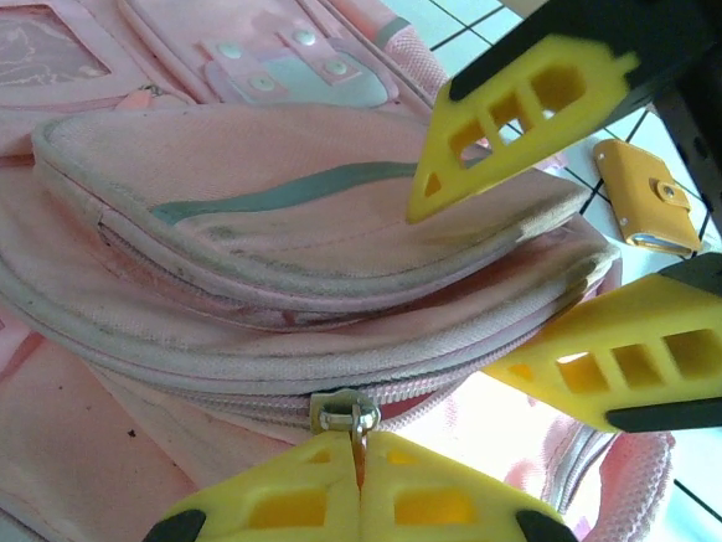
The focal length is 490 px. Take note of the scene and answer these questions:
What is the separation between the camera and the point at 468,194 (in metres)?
0.13

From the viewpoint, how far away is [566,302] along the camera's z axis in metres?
0.13

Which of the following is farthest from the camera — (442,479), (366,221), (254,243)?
(366,221)

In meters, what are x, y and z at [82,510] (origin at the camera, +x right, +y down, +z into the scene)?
(-0.095, 0.082, 0.162)

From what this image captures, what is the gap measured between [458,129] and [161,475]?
0.15m

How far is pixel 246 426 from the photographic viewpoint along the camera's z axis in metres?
0.10

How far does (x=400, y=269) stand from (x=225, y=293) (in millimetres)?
42

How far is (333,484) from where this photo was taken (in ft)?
0.23

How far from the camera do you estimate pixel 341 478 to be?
72mm

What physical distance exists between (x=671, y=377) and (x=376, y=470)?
76 mm

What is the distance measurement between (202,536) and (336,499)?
1.8cm

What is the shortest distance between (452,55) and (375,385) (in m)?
0.46

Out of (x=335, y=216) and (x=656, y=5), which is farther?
(x=335, y=216)

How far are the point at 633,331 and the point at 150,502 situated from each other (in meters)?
0.16

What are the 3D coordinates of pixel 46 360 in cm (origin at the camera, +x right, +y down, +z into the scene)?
(-12.1, 3.4, 18.2)

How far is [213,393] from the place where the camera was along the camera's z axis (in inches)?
3.91

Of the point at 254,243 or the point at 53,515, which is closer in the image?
the point at 254,243

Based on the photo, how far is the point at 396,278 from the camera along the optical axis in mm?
117

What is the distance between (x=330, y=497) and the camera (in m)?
0.07

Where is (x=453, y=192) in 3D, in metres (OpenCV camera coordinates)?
(0.024, -0.020, 0.130)

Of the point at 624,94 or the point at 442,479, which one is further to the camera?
the point at 624,94

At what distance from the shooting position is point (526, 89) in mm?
113

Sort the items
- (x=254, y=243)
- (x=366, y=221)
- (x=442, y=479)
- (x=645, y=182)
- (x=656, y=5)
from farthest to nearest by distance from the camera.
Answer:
(x=645, y=182) → (x=366, y=221) → (x=254, y=243) → (x=656, y=5) → (x=442, y=479)
